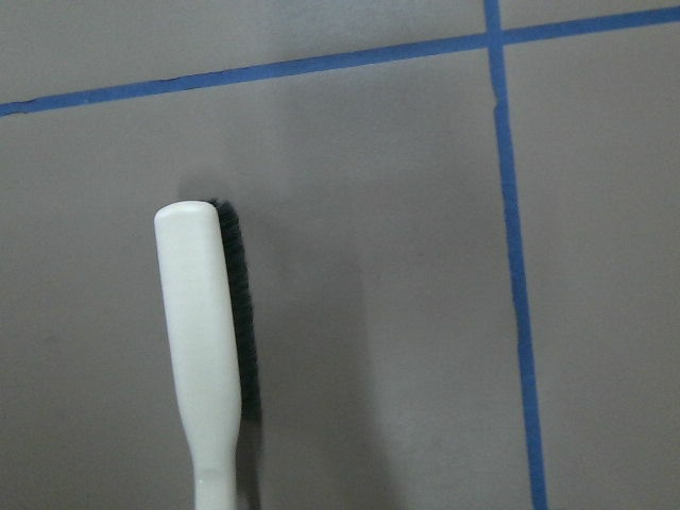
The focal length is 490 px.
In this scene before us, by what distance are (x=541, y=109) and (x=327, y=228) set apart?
16.4cm

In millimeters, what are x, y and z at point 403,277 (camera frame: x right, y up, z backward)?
(42, -17, -337)

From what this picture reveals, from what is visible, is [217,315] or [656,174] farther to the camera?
[656,174]

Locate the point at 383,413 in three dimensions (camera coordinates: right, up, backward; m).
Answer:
(0.029, -0.111, -0.339)

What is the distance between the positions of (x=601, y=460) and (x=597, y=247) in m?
0.143

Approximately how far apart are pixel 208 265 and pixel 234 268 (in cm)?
5.0

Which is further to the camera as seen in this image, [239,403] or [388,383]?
[388,383]

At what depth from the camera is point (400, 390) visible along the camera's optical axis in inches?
13.30

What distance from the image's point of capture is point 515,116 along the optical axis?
0.329 meters

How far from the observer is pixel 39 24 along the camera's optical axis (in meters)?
0.357

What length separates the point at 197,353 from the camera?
296 mm

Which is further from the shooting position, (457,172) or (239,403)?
(457,172)

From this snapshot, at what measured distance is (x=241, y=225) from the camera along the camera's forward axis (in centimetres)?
34.6

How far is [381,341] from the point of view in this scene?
1.111ft

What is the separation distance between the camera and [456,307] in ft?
1.096

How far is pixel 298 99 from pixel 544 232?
0.191 m

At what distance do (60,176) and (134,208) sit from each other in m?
0.061

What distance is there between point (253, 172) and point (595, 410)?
0.283 m

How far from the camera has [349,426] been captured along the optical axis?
34.1 cm

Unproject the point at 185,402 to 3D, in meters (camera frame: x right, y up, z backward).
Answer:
(-0.094, -0.089, -0.295)

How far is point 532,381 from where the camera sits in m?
0.330
